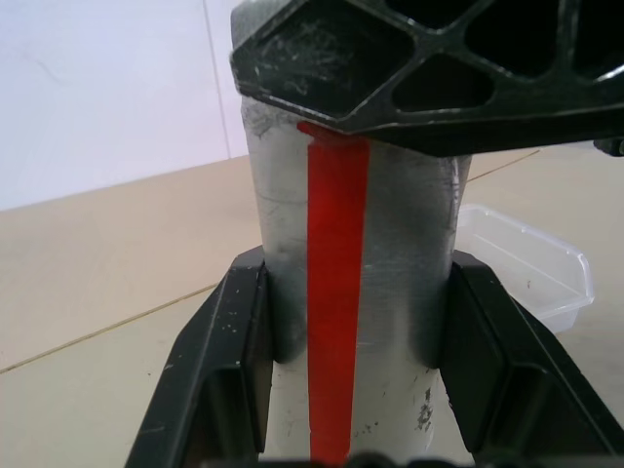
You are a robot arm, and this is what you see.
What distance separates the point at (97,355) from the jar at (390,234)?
Approximately 22.3 cm
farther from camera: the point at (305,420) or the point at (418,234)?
The point at (305,420)
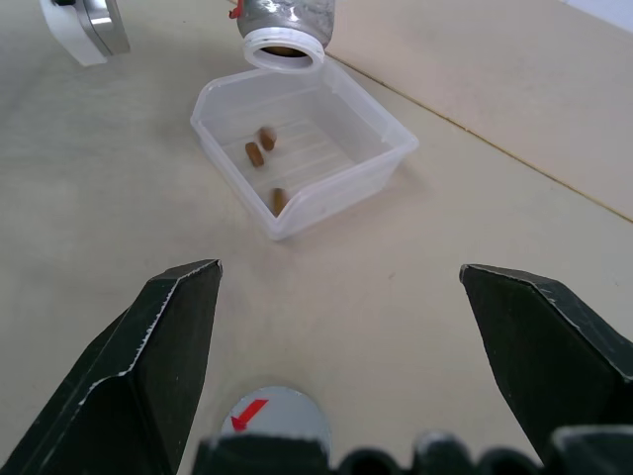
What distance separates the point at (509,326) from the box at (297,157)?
Approximately 21.7 cm
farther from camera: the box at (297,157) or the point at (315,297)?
The box at (297,157)
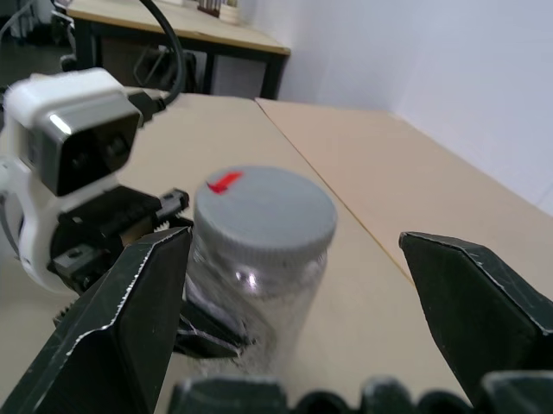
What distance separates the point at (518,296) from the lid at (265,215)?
Approximately 7.2 cm
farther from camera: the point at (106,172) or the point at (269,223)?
The point at (106,172)
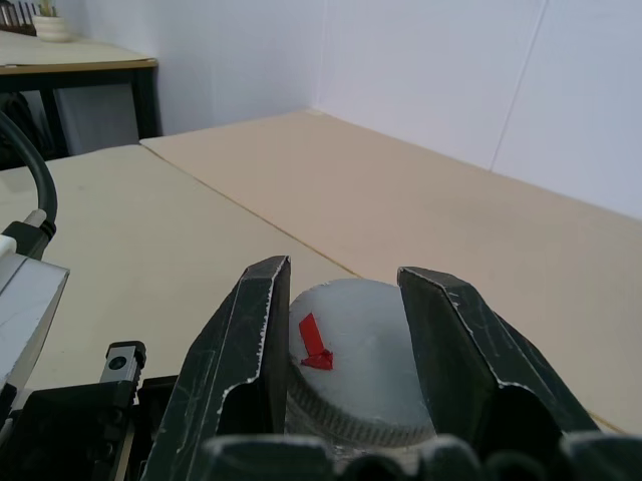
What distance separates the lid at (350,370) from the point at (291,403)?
Approximately 1.5 cm
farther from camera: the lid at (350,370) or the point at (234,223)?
The point at (234,223)
